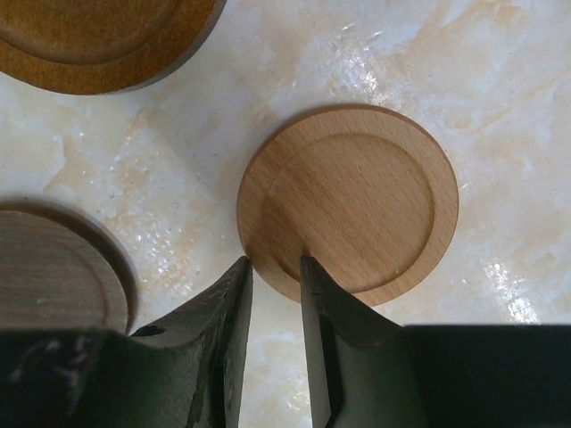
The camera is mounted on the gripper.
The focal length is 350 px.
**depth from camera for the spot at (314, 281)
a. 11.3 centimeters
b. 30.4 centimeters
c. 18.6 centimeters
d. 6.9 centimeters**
a.

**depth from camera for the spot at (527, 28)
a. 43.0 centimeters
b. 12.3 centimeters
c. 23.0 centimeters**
b.

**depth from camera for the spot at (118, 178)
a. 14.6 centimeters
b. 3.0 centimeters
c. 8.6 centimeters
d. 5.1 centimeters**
a.

